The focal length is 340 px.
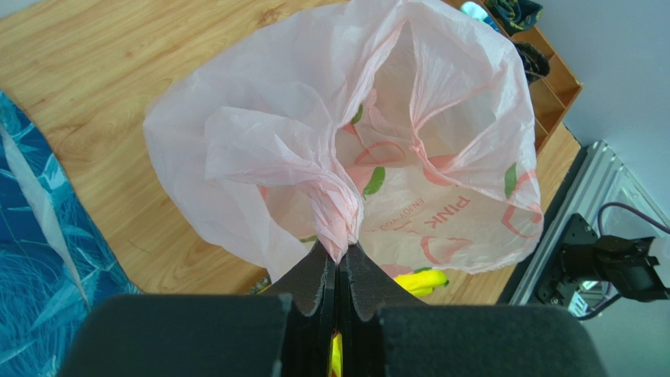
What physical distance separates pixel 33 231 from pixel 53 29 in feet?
0.76

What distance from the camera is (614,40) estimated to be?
60.1 cm

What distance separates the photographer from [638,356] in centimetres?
62.6

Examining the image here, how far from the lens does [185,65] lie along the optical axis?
428 millimetres

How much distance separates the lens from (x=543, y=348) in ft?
0.10

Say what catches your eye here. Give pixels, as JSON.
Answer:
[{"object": "plastic bag", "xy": [236, 102]}]

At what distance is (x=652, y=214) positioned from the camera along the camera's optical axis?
742mm

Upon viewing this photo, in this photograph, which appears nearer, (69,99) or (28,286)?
(28,286)

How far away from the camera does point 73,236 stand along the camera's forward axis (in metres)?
0.34

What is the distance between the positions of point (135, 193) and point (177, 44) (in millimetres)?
198

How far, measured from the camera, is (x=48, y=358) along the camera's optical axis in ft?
0.97

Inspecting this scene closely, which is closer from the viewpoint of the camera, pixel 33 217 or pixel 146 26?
pixel 33 217

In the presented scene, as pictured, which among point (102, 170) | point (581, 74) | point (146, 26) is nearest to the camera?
point (102, 170)

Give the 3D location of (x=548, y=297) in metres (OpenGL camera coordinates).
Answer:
(0.354, -0.179, -0.571)

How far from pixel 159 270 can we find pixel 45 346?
0.358 ft

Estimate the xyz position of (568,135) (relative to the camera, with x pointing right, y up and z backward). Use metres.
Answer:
(0.472, 0.117, -0.695)

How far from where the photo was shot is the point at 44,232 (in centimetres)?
33.0

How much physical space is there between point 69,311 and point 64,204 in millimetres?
110
